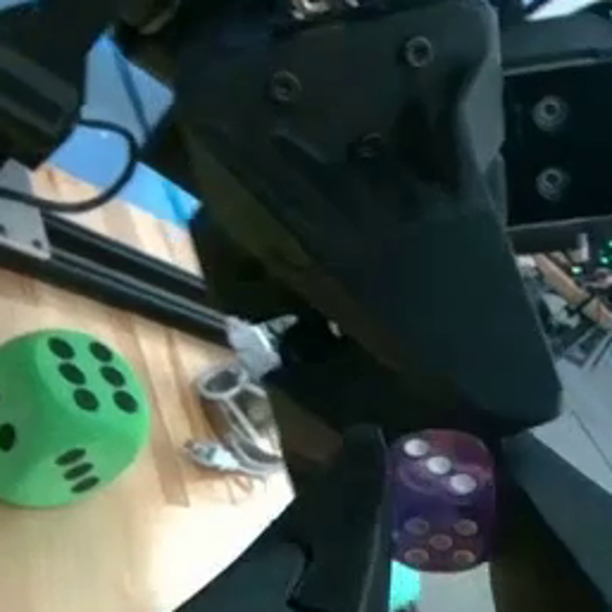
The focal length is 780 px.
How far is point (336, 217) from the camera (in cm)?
12.4
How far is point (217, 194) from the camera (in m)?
0.13
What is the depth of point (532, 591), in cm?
8.4
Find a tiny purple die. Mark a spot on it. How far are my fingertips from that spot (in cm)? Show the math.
Where the fingertips would meet: pixel (453, 470), depth ~ 10.9 cm
Tiny purple die: pixel (441, 458), depth ~ 9.9 cm
Forward = object depth - fingertip depth = 9.9 - 10.9 = -1.0 cm
Right of the fingertips ~ -0.2 cm
Down from the fingertips ~ -0.3 cm
Straight-line distance = sqrt(forward**2 + right**2 + down**2) = sqrt((-1.0)**2 + (-0.2)**2 + (-0.3)**2) = 1.1 cm
